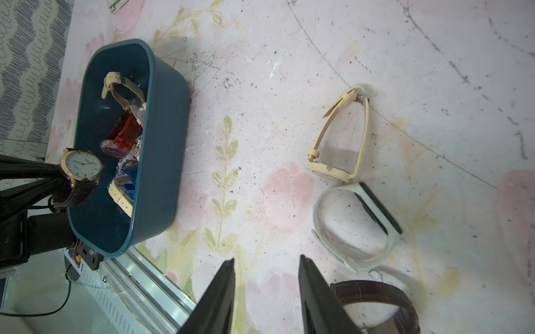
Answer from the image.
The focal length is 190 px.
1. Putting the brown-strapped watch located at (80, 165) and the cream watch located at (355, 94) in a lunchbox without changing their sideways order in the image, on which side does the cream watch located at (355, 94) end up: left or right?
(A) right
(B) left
A
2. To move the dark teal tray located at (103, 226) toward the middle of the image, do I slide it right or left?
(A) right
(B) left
A
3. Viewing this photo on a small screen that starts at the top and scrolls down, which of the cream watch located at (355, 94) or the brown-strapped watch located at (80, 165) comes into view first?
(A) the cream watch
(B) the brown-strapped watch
A
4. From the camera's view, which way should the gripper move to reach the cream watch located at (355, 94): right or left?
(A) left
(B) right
B
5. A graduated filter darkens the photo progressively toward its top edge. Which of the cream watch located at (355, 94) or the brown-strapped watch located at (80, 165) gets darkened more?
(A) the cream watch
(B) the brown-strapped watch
A
